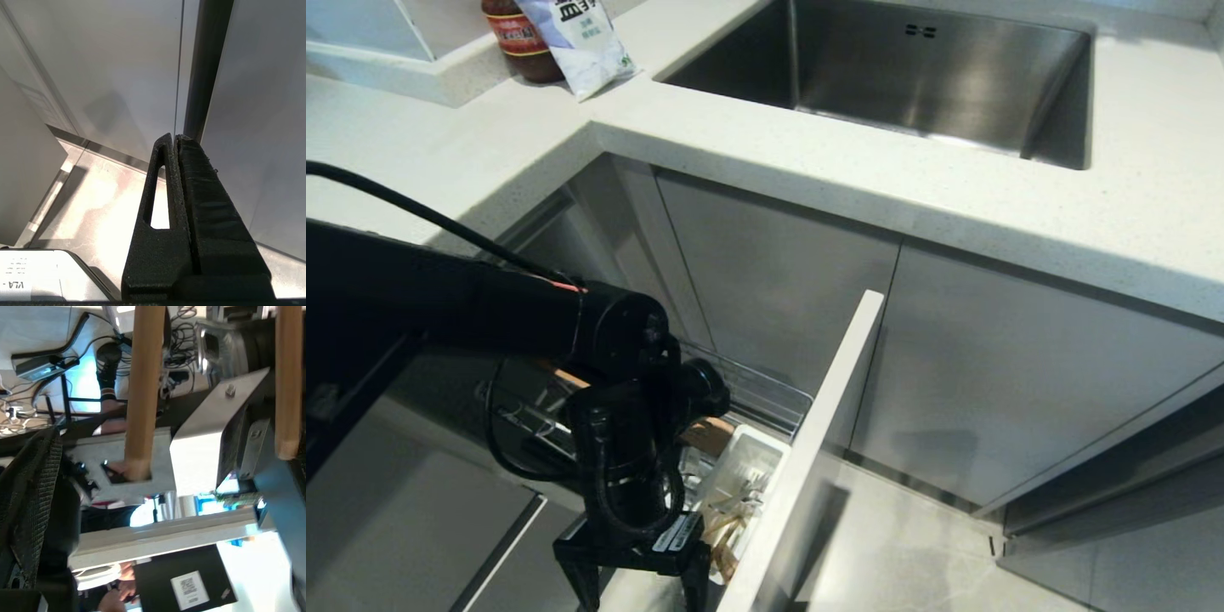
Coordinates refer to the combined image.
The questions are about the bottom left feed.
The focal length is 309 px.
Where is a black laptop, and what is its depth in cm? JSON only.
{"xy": [184, 583], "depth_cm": 100.1}
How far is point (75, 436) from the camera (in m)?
0.306
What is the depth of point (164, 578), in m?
1.009
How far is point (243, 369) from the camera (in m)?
0.359
